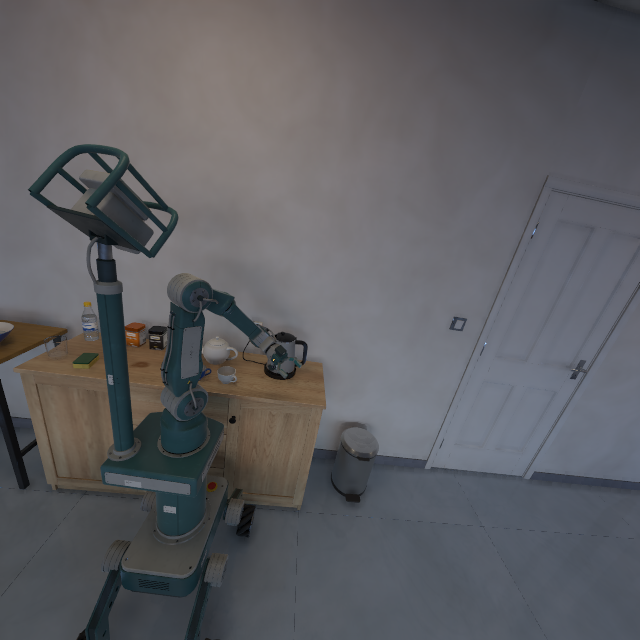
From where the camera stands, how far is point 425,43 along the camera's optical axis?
1162mm

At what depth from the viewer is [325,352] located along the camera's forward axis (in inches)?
66.26

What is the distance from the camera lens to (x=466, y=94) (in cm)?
123.3

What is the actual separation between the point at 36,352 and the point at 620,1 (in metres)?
3.377

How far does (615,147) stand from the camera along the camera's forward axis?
1335 mm

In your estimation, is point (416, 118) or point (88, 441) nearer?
point (416, 118)

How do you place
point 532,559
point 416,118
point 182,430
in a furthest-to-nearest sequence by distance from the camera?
point 532,559 > point 416,118 > point 182,430

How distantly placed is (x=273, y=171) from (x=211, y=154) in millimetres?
300

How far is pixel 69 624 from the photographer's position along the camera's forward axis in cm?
104.4

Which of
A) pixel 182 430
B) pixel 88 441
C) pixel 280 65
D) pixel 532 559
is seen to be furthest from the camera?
pixel 532 559

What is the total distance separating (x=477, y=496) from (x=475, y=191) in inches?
80.14

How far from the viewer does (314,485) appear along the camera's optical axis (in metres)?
1.772

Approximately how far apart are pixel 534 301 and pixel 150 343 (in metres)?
2.266

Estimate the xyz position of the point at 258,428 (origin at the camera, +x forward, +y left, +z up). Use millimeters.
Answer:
(1360, 314, -554)

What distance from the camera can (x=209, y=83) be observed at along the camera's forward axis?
118.3 cm

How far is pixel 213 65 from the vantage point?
116.1 cm

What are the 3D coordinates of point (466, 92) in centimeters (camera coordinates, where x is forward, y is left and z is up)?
(123.1, -67.7, 105.1)

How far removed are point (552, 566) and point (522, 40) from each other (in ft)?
9.005

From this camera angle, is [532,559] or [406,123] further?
[532,559]

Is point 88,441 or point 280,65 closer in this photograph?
point 280,65

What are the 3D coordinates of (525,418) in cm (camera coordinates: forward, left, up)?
(195.1, -150.5, -72.1)

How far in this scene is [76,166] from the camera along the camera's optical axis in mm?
1275

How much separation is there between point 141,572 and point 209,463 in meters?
0.406
